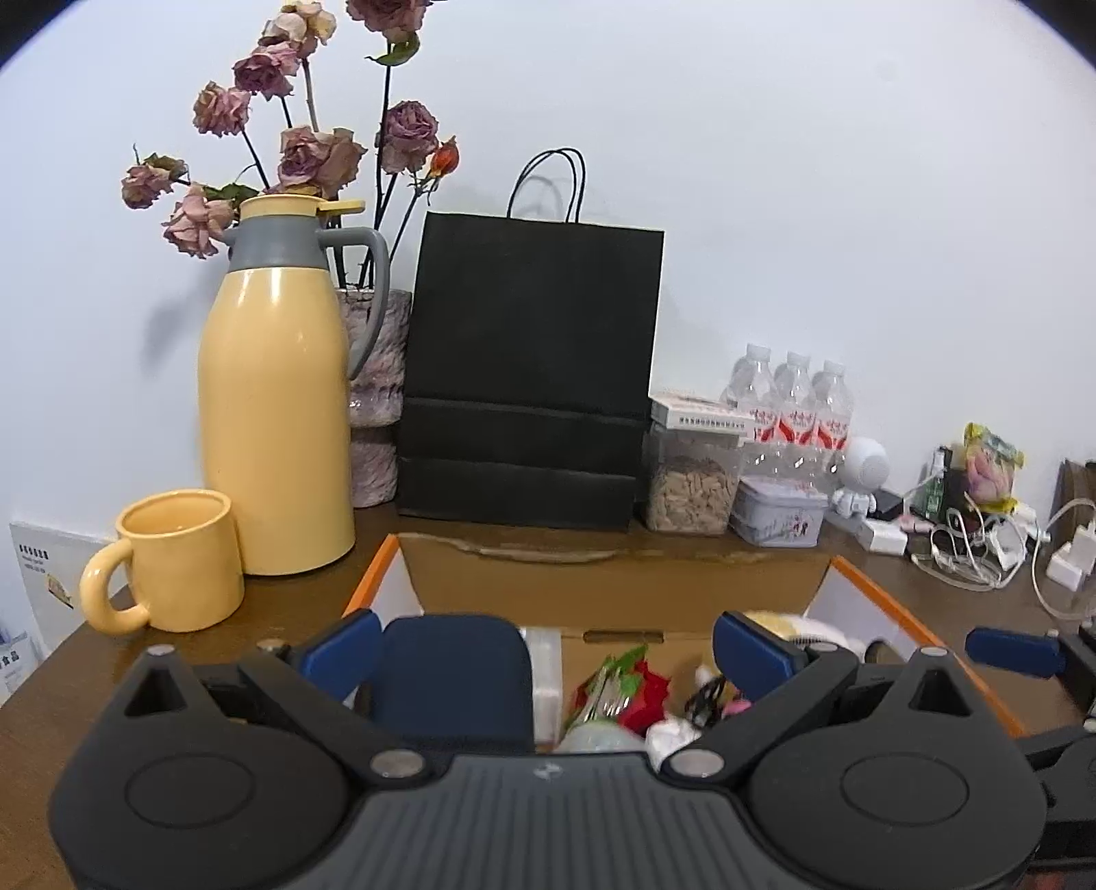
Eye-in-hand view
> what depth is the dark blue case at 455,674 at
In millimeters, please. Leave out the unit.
207
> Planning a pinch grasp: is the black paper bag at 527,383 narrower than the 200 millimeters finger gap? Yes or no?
No
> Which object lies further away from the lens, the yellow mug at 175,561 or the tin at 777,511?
tin
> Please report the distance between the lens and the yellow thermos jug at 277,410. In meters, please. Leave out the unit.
0.343
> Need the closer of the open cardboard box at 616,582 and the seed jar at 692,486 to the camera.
open cardboard box
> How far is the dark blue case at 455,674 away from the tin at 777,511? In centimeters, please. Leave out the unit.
45.1
